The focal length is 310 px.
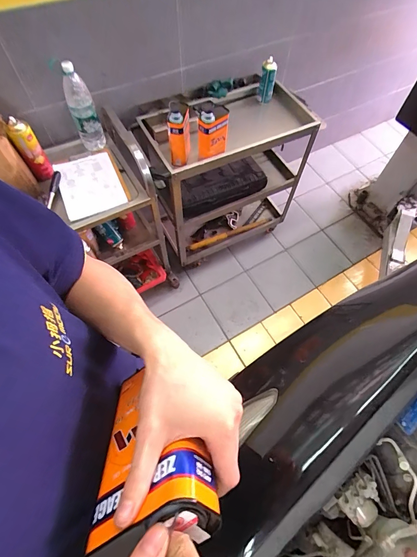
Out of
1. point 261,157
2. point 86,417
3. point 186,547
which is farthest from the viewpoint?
point 261,157

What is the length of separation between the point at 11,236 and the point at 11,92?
3.532ft

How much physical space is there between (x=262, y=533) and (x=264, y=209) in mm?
1639

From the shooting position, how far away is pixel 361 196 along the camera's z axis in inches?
83.58

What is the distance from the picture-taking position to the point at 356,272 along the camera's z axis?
188.9 centimetres

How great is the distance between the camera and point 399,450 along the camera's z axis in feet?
2.208

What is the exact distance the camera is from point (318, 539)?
0.749 meters

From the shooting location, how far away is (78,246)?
0.430m

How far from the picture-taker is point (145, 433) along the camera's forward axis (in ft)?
0.937

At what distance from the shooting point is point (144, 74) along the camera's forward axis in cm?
128.6

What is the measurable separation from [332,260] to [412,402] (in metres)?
1.360

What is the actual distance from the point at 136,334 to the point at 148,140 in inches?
44.03

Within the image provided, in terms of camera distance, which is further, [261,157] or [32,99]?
[261,157]

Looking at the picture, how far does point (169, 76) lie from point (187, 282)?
1037 mm

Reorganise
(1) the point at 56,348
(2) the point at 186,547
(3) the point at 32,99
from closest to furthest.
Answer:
(2) the point at 186,547 < (1) the point at 56,348 < (3) the point at 32,99

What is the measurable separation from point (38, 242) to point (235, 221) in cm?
163.8

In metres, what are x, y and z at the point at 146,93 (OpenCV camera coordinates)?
(-0.263, -0.799, 1.321)

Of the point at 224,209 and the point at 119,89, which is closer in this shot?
the point at 119,89

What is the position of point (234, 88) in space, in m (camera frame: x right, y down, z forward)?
(0.123, -0.881, 1.395)

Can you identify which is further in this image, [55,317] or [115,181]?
[115,181]

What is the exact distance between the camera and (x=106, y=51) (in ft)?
3.826

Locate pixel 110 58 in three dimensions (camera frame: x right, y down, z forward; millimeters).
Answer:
(-377, -857, 1193)

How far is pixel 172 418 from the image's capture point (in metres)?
0.292
